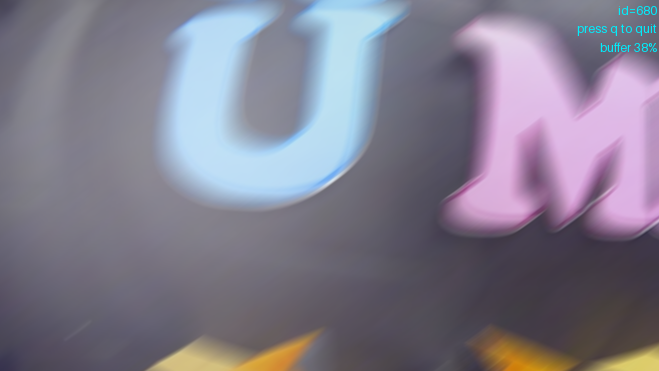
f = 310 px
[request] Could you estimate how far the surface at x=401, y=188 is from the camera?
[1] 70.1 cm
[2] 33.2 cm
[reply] [2] 33.2 cm
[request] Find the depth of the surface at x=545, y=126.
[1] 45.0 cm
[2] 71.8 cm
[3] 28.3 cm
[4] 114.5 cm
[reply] [3] 28.3 cm
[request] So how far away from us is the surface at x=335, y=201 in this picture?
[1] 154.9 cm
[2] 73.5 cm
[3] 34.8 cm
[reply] [3] 34.8 cm
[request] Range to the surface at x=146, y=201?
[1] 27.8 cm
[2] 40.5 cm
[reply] [2] 40.5 cm
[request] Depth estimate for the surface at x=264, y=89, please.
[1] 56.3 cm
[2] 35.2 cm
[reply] [2] 35.2 cm
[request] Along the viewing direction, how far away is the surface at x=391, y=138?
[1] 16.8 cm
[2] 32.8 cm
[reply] [2] 32.8 cm
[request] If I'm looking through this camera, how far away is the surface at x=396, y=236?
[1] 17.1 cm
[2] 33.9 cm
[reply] [2] 33.9 cm
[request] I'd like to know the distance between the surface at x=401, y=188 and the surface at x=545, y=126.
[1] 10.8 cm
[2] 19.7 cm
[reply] [2] 19.7 cm
